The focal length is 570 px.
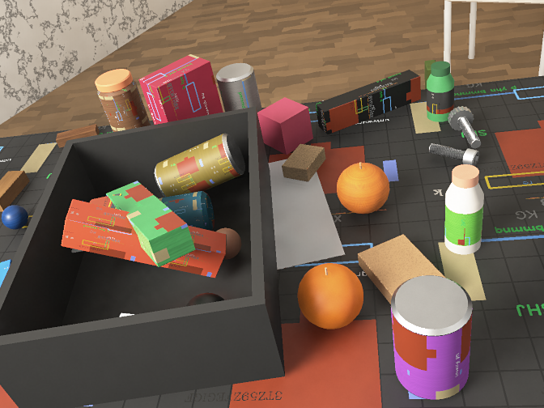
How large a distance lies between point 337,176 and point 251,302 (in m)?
0.388

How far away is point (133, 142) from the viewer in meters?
0.881

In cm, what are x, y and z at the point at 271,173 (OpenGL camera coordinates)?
(-0.1, 5.0, -93.1)

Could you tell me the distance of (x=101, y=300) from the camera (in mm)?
765

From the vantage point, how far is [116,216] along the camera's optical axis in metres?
0.695

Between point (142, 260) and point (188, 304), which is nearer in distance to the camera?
point (188, 304)

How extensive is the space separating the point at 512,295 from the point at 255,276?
1.003 feet

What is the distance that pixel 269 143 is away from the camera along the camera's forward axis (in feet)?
3.267

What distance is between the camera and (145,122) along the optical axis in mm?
1031

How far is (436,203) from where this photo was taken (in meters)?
0.803

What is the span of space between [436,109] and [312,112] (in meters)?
0.230

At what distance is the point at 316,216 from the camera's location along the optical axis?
82.7 cm

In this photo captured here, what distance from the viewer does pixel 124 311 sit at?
2.434 feet

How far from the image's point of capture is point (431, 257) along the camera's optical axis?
72.5 centimetres

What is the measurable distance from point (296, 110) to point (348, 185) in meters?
0.229

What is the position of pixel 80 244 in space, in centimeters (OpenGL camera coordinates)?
(-23.2, -4.8, -69.1)

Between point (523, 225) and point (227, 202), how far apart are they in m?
0.423

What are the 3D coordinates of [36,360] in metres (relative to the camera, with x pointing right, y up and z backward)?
(-0.243, -0.162, -0.588)

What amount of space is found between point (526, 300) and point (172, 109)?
57.5 cm
